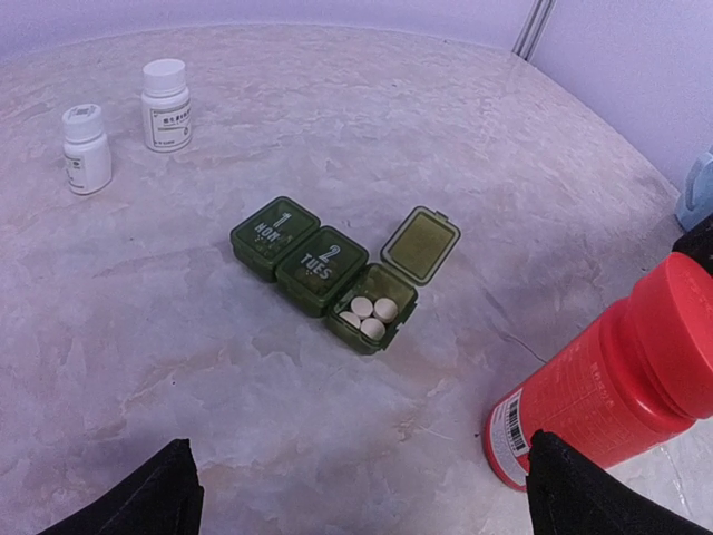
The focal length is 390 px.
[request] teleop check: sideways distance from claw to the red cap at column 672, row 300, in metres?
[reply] 0.085 m right
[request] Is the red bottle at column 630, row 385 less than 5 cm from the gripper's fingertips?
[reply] no
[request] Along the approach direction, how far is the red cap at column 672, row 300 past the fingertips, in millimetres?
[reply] 9 mm
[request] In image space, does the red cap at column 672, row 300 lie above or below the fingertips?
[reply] above
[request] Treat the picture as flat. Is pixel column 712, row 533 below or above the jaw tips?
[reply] below
